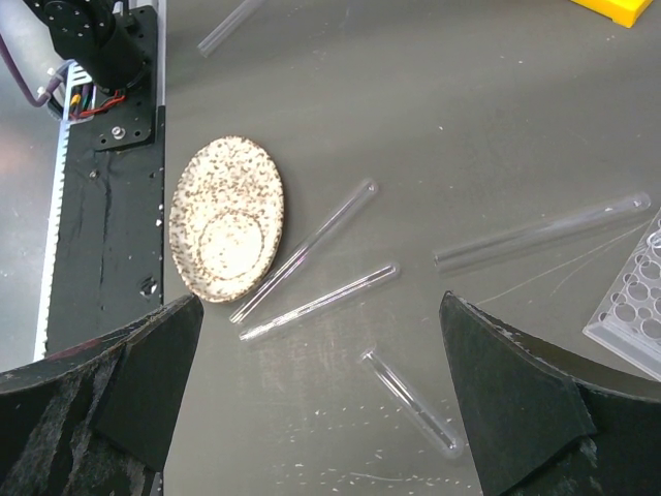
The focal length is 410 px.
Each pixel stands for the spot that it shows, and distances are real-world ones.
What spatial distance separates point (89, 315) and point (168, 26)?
35.4 cm

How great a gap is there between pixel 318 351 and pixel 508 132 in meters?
0.265

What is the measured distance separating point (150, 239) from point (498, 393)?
37.3cm

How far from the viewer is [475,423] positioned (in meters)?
0.116

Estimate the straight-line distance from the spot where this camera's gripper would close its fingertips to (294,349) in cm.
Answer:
20.6

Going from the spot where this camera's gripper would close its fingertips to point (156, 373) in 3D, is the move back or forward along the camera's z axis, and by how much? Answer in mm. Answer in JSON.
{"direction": "back", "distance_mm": 38}

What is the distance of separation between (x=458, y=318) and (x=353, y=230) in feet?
0.795

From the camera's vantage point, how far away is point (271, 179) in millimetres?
390

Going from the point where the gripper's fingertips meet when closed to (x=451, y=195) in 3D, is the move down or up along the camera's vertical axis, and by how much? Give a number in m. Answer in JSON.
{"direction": "up", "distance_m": 0.070}

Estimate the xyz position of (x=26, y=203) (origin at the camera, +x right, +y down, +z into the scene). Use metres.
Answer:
(-0.330, -0.053, 0.434)

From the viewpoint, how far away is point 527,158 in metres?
0.364

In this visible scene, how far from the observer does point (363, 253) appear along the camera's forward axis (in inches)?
14.20

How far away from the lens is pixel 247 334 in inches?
13.92

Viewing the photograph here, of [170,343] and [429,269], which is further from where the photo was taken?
[429,269]

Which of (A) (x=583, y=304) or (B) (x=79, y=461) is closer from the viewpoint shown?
(B) (x=79, y=461)

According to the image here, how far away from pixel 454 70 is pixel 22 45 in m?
0.548

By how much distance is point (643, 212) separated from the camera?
33.3 cm

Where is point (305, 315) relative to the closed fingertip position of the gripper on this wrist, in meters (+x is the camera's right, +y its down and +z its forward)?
(-0.018, 0.035, 0.202)

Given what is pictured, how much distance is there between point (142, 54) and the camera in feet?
1.496

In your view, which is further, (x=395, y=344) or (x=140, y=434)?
(x=395, y=344)

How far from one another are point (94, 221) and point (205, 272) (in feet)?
0.463

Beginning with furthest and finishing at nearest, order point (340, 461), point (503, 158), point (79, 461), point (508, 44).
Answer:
1. point (508, 44)
2. point (503, 158)
3. point (340, 461)
4. point (79, 461)

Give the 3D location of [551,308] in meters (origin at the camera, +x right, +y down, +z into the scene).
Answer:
(0.176, 0.046, 0.321)

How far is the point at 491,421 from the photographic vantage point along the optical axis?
4.15 inches

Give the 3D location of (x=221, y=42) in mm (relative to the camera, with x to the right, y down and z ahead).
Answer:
(-126, -242, 467)

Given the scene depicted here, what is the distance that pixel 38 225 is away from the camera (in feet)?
1.383

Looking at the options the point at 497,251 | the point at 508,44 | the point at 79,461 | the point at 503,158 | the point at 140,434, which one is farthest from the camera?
the point at 508,44
